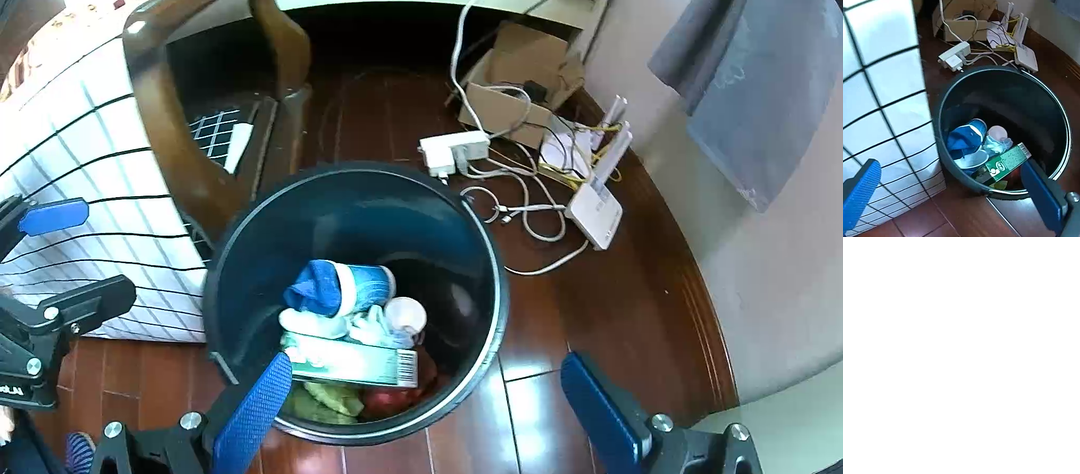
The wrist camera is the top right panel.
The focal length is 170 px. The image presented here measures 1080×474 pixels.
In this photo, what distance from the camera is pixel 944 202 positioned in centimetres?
40.2

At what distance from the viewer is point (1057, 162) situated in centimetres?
23.6

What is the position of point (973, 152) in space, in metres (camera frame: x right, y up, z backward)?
(0.026, -0.074, -0.359)

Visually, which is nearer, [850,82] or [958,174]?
[850,82]

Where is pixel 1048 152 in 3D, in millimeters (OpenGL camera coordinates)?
(175, -69, -305)

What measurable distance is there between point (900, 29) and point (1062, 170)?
10.36 inches

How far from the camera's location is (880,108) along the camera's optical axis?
0.116 metres

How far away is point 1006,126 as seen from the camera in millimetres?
430

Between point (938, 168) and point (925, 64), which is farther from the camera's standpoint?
point (925, 64)

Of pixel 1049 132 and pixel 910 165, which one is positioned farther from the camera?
pixel 1049 132

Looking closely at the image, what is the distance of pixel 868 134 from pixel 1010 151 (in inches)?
10.32

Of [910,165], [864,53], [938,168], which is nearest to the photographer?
[864,53]

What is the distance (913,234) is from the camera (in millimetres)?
348

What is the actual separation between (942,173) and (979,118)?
0.689ft

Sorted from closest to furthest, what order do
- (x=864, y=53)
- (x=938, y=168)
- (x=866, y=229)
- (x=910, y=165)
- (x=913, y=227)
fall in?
1. (x=864, y=53)
2. (x=910, y=165)
3. (x=938, y=168)
4. (x=866, y=229)
5. (x=913, y=227)

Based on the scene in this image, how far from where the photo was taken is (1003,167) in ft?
0.944

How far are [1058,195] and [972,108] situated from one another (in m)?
0.325

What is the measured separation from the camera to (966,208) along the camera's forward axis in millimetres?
399

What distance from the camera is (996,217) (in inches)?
15.42

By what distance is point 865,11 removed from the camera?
6.3 centimetres

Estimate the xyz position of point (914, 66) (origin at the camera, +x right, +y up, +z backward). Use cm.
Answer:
(-3.2, 3.5, -11.0)

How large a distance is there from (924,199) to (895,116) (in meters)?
0.231

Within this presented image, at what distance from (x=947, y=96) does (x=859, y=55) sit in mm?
199
